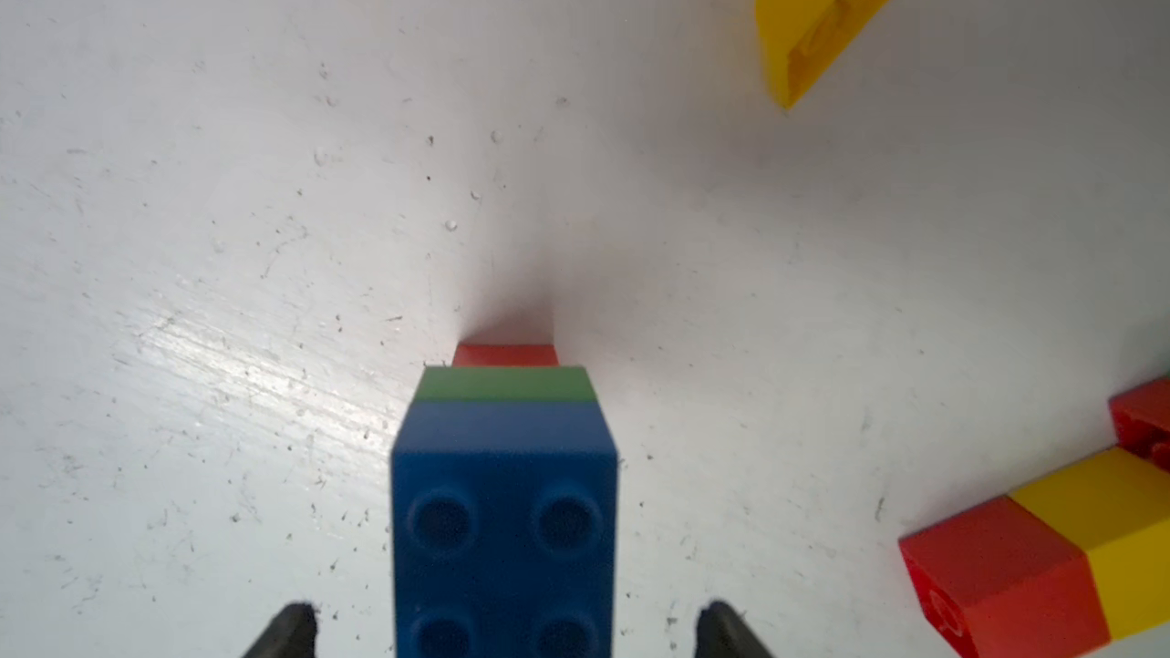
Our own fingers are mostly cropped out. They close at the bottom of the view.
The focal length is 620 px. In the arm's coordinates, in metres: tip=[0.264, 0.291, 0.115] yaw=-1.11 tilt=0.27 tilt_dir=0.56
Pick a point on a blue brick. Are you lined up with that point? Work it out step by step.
Blue brick: pixel (505, 485)
Where the gripper would land: (510, 636)
Gap right in the image: about -0.001 m
Gap up in the image: about 0.027 m
Image right, in the arm's axes = (cos(yaw), sin(yaw)) = (cos(-1.11), sin(-1.11)) = (0.445, -0.896)
Image up, in the arm's axes = (-sin(yaw), cos(yaw)) = (0.896, 0.445)
Move = gap right * image right + gap up * image up = -0.001 * (0.445, -0.896) + 0.027 * (0.896, 0.445) = (0.024, 0.013) m
New position = tip + move = (0.264, 0.291) + (0.024, 0.013) = (0.288, 0.304) m
Length of the move = sqrt(0.024^2 + 0.013^2) = 0.027 m
Lined up (within 0.02 m)? 0.027 >= 0.02, so no
